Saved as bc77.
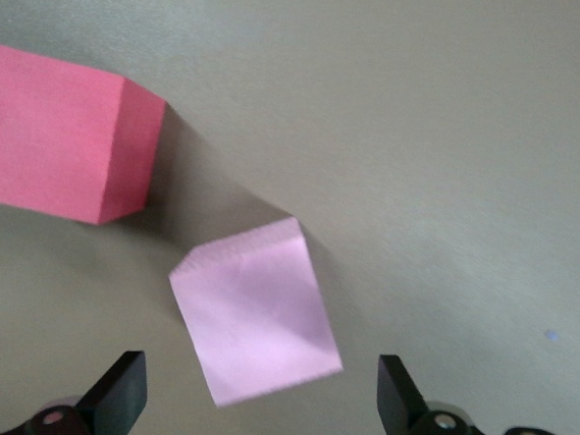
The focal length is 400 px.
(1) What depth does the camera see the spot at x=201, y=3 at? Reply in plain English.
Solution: I'd say 20.2 cm.
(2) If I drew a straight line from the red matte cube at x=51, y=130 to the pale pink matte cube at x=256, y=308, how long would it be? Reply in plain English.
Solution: approx 10.6 cm
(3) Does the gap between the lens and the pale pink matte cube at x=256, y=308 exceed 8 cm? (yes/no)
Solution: Yes.
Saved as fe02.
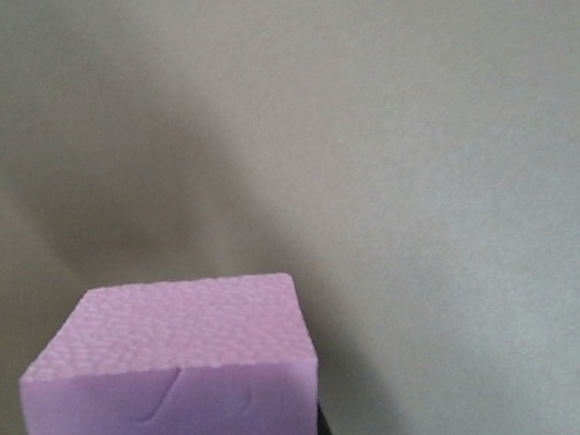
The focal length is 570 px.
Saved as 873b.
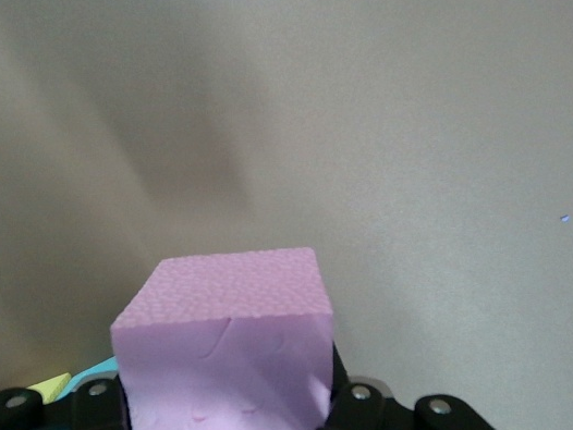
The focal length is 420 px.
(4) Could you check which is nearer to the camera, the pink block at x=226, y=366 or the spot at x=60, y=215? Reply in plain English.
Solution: The nearer one is the pink block at x=226, y=366.
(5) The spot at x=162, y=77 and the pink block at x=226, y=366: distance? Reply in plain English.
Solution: ~21.9 cm
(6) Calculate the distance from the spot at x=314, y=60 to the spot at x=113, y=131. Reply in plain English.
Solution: Looks like 14.4 cm.
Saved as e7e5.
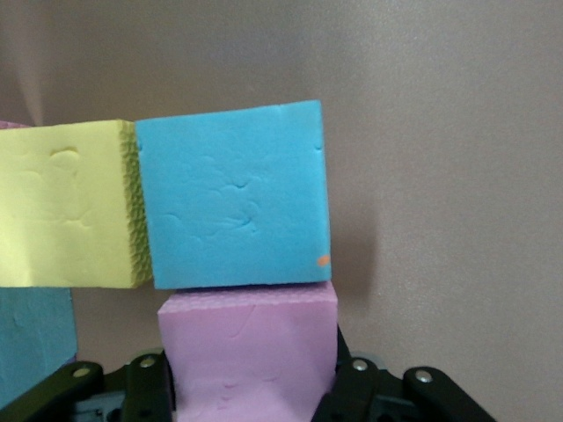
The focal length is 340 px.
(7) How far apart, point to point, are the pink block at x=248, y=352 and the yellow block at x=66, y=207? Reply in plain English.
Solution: 8.1 cm or so.
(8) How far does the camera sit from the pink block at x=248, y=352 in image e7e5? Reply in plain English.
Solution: Somewhere near 11.6 cm.
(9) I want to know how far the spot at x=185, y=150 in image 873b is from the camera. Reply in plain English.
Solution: 28.9 cm, roughly.
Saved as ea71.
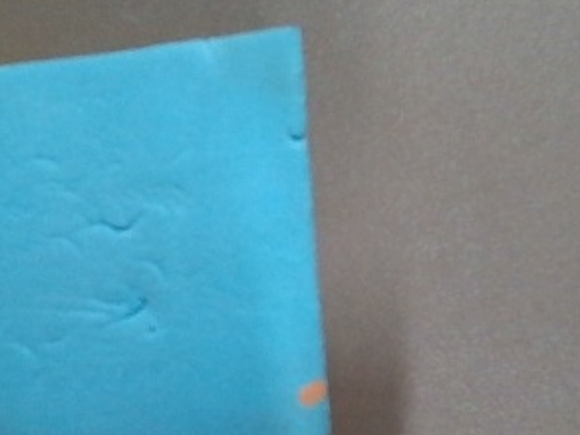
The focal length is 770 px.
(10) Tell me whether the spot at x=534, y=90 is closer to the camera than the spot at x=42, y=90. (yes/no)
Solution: No.
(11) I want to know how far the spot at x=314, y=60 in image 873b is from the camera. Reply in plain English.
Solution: Depth: 26.9 cm.
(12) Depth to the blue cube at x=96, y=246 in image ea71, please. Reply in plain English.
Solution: Maybe 10.6 cm.
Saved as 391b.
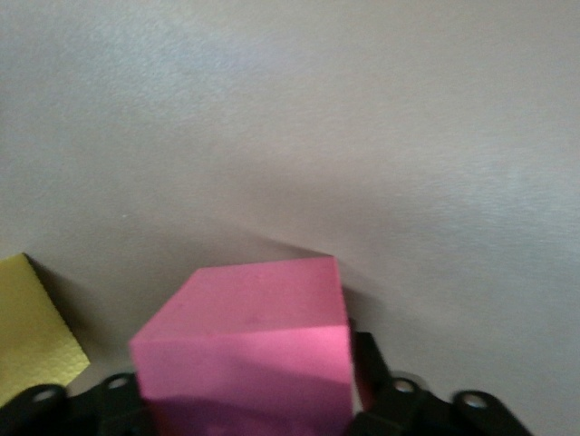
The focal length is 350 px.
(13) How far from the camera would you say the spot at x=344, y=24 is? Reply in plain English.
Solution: About 12.9 cm from the camera.
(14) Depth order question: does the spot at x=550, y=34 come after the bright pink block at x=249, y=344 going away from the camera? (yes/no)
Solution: Yes.
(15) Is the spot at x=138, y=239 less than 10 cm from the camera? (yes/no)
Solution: No.
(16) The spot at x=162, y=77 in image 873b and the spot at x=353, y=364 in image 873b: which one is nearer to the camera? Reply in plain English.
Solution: The spot at x=162, y=77 in image 873b is in front.
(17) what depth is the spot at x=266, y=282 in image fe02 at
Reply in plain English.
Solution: Looks like 15.7 cm.
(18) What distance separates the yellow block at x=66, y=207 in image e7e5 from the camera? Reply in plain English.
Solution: 11.8 cm.
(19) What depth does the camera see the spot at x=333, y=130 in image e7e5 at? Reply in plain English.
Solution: That's 16.1 cm.
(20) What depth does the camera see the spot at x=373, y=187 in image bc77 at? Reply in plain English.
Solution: Around 22.1 cm.
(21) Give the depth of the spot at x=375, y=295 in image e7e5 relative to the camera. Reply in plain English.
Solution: That's 16.9 cm.
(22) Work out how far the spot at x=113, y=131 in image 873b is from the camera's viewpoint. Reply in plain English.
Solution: About 28.6 cm from the camera.
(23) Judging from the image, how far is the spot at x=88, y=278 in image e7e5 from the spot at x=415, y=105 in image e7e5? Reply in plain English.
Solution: approx 15.3 cm
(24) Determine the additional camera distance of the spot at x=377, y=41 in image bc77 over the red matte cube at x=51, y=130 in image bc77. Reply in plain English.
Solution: 5.8 cm more distance.
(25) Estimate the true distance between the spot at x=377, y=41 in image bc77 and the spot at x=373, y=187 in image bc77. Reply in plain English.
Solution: Straight line: 7.7 cm.
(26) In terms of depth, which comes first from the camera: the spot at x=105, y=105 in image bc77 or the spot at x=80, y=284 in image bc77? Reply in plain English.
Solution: The spot at x=105, y=105 in image bc77 is in front.
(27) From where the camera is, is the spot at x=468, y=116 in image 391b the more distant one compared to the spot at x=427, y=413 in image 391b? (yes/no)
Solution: Yes.
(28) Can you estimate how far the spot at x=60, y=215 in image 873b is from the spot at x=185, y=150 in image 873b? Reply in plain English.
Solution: Just about 10.9 cm.
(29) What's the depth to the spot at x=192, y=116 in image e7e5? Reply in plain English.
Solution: 10.7 cm, roughly.
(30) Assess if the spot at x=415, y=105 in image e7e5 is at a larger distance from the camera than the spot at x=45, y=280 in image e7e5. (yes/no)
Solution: Yes.
